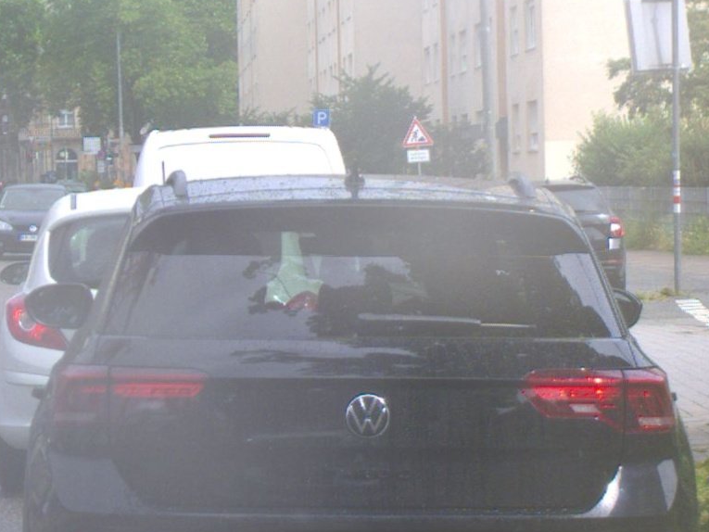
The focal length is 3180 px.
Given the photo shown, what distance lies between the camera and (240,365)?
799cm

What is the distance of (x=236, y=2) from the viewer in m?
16.0

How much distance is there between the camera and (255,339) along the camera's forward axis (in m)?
7.95

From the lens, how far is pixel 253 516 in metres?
7.93
